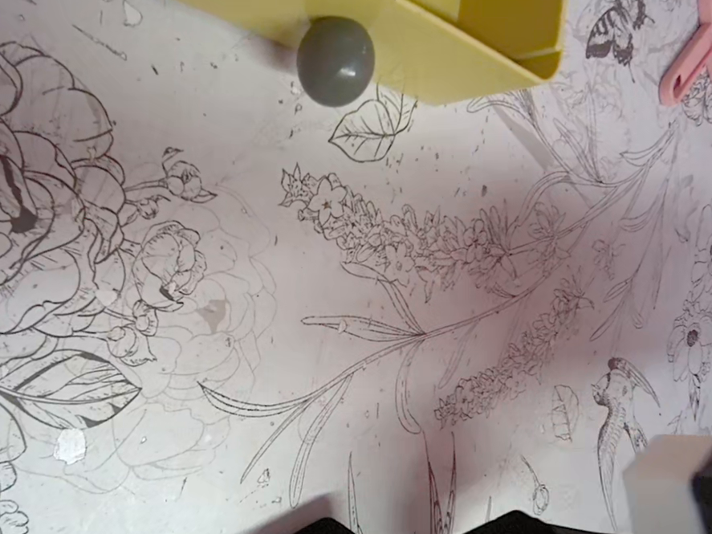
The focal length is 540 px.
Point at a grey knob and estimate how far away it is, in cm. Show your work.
Position in the image: (337, 58)
Edges: (297, 62), (374, 62)
Size in pixels = 374 − 297 = 77 px
Physical size ≈ 2.7 cm
Distance from the camera = focal length × physical size ÷ size in pixels = 540 × 2.7 ÷ 77 = 18.9 cm
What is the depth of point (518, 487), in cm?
35.9
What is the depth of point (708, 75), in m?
0.436
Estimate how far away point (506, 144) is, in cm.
30.7
